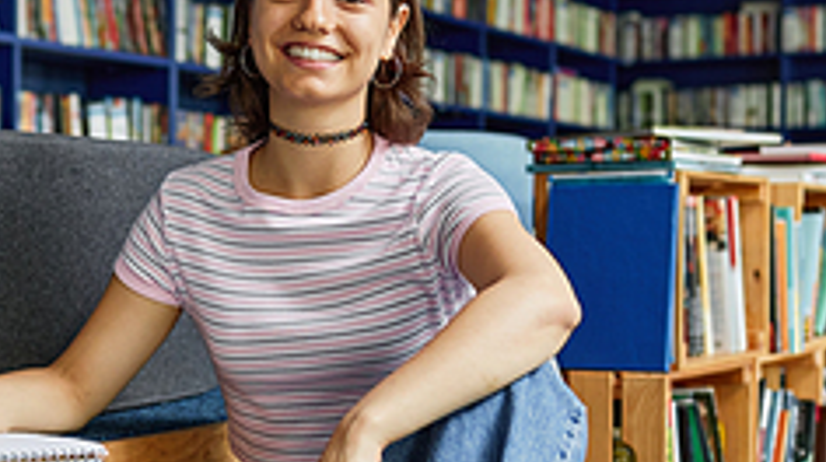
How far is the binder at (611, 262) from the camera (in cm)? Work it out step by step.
Edges: (611, 177), (611, 370)
Real span ~ 26.0 cm
Span in the image = 370 - 177 = 193 px
Focal length ~ 1420 px
Depth = focal length * real span / span in the image = 1420 * 26.0 / 193 = 191.3 cm
